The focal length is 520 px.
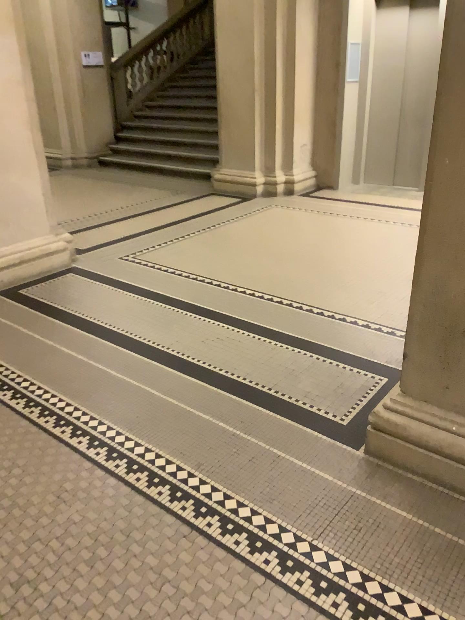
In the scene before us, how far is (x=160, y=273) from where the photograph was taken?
408 centimetres

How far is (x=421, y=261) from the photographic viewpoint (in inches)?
69.9

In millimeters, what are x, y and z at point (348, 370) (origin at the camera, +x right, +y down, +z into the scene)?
(615, 353, 2703)

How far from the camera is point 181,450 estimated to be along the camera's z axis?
7.18 feet

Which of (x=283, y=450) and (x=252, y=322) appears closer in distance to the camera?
(x=283, y=450)

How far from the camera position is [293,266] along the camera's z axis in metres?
4.12

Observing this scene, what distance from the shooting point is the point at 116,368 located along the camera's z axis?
2.84 metres

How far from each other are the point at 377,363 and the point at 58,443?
1647 mm

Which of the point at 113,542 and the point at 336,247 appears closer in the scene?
the point at 113,542

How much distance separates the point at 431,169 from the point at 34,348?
2400mm

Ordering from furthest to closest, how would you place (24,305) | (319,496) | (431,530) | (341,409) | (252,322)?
1. (24,305)
2. (252,322)
3. (341,409)
4. (319,496)
5. (431,530)

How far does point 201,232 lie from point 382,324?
2.12 metres

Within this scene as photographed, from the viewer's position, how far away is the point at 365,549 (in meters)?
1.71

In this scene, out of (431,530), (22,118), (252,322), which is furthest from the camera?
(22,118)

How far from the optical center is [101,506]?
1.91m

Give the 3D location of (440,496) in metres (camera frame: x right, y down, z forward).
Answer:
(0.78, 0.72, 1.91)

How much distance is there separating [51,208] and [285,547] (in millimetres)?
3717

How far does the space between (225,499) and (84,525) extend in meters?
0.51

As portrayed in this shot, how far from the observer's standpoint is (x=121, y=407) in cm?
251

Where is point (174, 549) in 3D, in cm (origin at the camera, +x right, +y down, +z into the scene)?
(-19, 83, 173)

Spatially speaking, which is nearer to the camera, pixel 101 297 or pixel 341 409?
pixel 341 409

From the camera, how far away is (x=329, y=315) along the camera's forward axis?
3363mm

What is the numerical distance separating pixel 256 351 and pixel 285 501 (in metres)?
1.14
